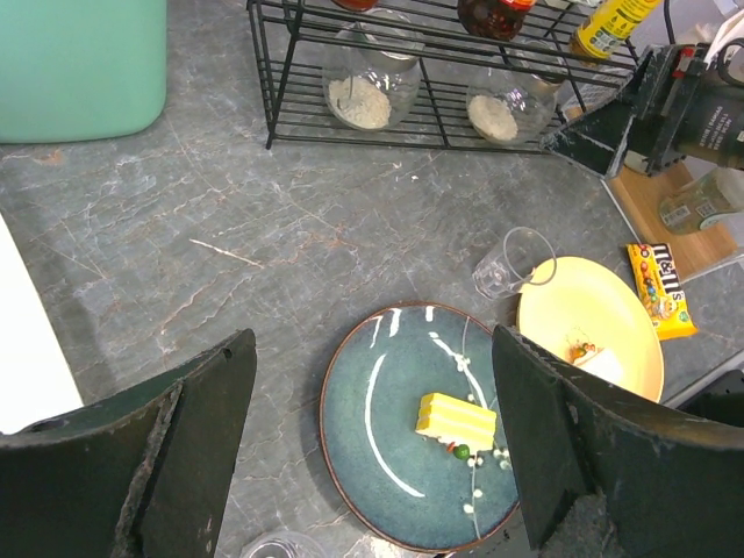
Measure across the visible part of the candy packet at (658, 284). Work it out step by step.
Real size ≈ 12.4 cm
Opposite edges: (645, 245), (676, 337)
Apparent size = √((676 − 645)² + (337 − 245)²) = 97 px
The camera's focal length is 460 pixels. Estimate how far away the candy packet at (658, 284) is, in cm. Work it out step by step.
Depth = focal length × real size ÷ apparent size = 460 × 12.4 ÷ 97 = 58.8 cm
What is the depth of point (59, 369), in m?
0.270
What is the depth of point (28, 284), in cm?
28.0
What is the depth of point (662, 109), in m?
0.351
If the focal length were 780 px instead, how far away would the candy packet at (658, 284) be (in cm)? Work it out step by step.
Depth = focal length × real size ÷ apparent size = 780 × 12.4 ÷ 97 = 99.7 cm
